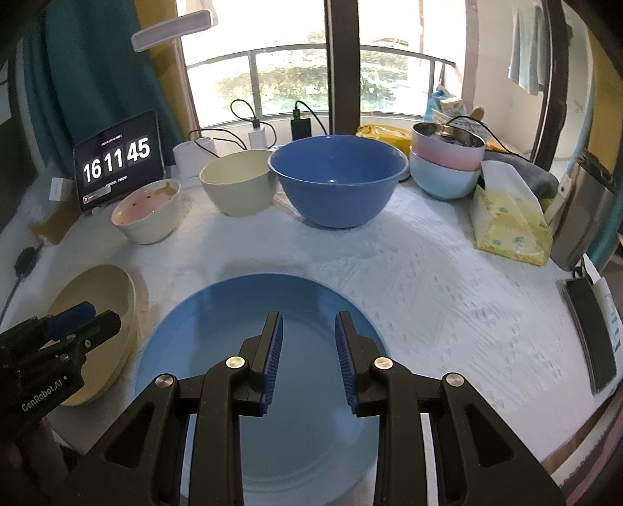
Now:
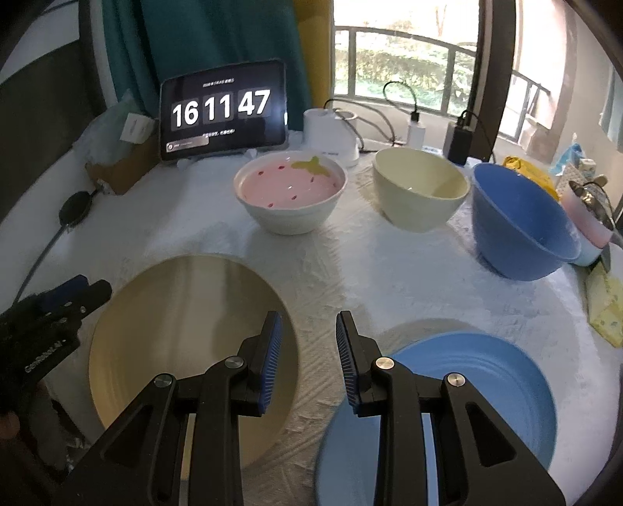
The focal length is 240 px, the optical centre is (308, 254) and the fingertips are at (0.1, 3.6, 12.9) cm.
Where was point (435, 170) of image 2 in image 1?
[256, 162]
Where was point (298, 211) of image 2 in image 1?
[141, 222]
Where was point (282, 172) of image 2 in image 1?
[149, 200]
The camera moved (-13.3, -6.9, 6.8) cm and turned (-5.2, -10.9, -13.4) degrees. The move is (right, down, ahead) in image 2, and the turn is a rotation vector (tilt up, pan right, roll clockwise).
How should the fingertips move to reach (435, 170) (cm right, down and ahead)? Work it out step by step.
Same point in image 1: (256, 162)
Lens distortion: too large to triangulate
Depth ≈ 27.0 cm
Right of the camera ≈ 16.8 cm
Down from the camera ≈ -11.1 cm
From the fingertips = (right, down, depth) − fingertips = (16.8, -11.1, 27.0) − (0.1, 3.6, 12.9) = (16.7, -14.7, 14.1) cm
If I closed now, would that point be between the fingertips? no
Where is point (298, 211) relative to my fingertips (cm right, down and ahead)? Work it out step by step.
Same point in image 1: (141, 222)
Lens distortion: too large to triangulate
Depth ≈ 20.6 cm
Right of the camera = (x − centre x) × depth ÷ focal length = (298 − 308) × 20.6 ÷ 240 = -0.9 cm
Down from the camera = (y − centre y) × depth ÷ focal length = (211 − 254) × 20.6 ÷ 240 = -3.7 cm
From the fingertips = (right, down, depth) − fingertips = (-0.9, -3.7, 20.6) − (0.1, 3.6, 12.9) = (-1.0, -7.3, 7.7) cm
If I closed now, would that point be between the fingertips? no
